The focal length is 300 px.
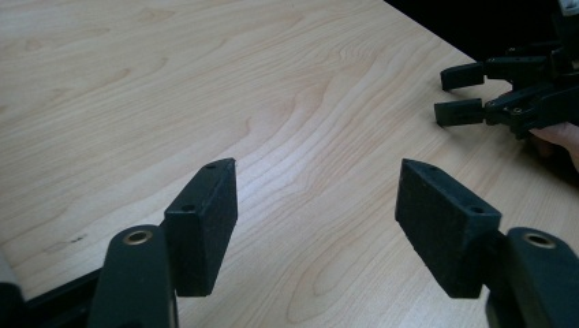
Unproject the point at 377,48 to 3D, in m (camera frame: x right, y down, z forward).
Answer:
(0.103, -0.136, 0.347)

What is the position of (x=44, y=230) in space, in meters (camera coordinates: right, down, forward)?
(-0.133, 0.036, 0.159)

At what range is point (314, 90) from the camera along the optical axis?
0.277 metres

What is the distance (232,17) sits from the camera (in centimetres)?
31.8

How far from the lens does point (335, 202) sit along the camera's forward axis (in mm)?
211

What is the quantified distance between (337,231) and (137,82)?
0.192 meters

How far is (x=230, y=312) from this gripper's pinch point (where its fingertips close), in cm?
9.3

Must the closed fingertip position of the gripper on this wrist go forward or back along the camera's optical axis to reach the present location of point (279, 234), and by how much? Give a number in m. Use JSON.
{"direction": "forward", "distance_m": 0.075}

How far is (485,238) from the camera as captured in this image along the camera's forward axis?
2.67 inches

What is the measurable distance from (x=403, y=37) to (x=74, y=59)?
0.358 m

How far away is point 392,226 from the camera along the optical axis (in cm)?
21.1

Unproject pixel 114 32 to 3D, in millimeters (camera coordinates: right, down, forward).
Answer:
(-157, -118, 262)

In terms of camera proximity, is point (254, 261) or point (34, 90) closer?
point (254, 261)

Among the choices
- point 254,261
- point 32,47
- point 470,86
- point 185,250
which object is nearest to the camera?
point 185,250

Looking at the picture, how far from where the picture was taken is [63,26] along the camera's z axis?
0.252 meters

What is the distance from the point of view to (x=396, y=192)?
0.230 meters

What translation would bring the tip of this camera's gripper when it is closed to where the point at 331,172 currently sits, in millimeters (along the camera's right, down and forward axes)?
(22, -1, 112)

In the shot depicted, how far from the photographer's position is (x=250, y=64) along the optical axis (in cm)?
27.8

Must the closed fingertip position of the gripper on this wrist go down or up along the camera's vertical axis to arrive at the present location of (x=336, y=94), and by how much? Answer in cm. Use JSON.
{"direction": "up", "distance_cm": 7.3}

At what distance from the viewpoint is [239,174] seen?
0.207m

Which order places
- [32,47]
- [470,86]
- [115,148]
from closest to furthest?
1. [115,148]
2. [32,47]
3. [470,86]

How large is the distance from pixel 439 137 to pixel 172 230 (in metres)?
0.273

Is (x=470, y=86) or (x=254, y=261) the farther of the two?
(x=470, y=86)

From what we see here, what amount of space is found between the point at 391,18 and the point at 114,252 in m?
0.442

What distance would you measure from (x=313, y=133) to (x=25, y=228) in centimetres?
19.3

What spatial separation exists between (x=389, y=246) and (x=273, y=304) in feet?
0.289

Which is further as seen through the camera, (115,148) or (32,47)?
(32,47)
